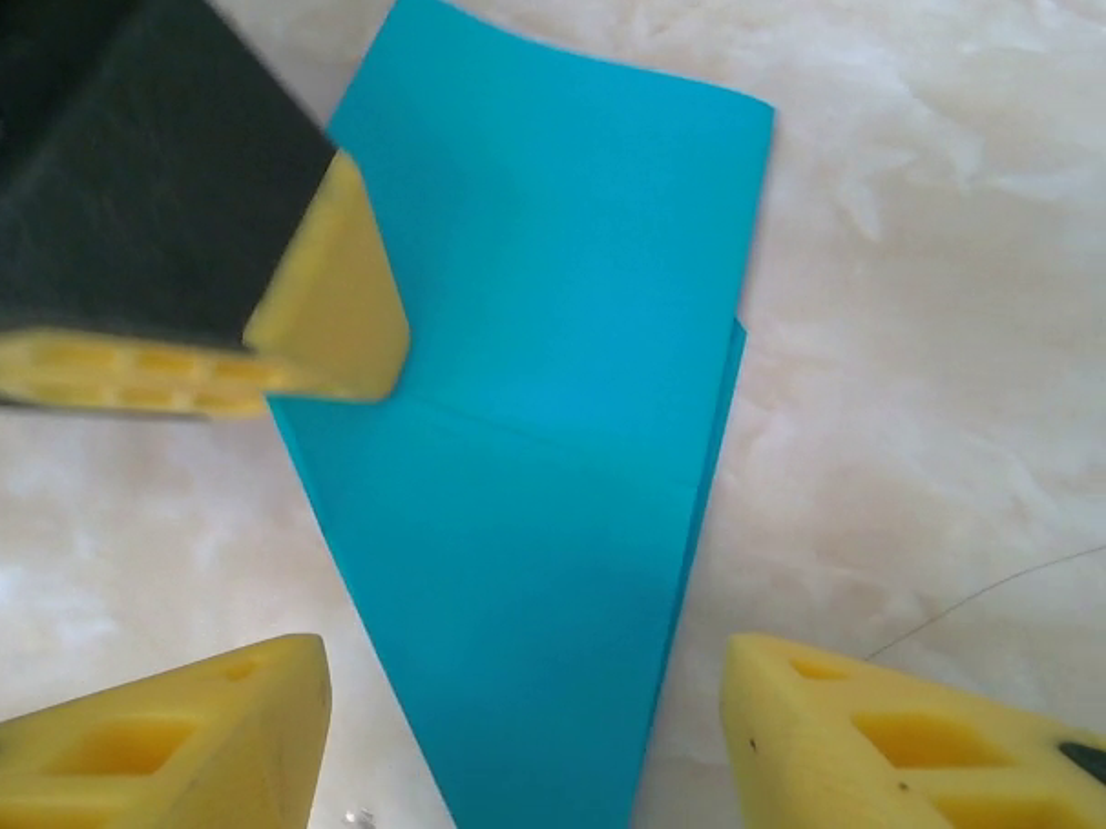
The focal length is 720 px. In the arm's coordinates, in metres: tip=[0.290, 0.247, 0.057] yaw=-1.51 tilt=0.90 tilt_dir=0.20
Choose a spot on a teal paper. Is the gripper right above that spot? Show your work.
Teal paper: at (511, 508)
Going straight down, the gripper lands at: (568, 689)
Offset right in the picture: about -0.010 m
Offset up in the picture: about 0.035 m
Picture right, in the arm's axes = (cos(yaw), sin(yaw)) = (cos(-1.51), sin(-1.51)) = (0.061, -0.998)
Picture up, in the arm's axes = (-sin(yaw), cos(yaw)) = (0.998, 0.061)
Move = offset right * picture right + offset up * picture up = -0.010 * (0.061, -0.998) + 0.035 * (0.998, 0.061) = (0.034, 0.012) m
Target = tip + move = (0.290, 0.247) + (0.034, 0.012) = (0.324, 0.259) m
Length of the move = sqrt(0.034^2 + 0.012^2) = 0.036 m
Lined up (within 0.02 m)? 0.036 >= 0.02, so no
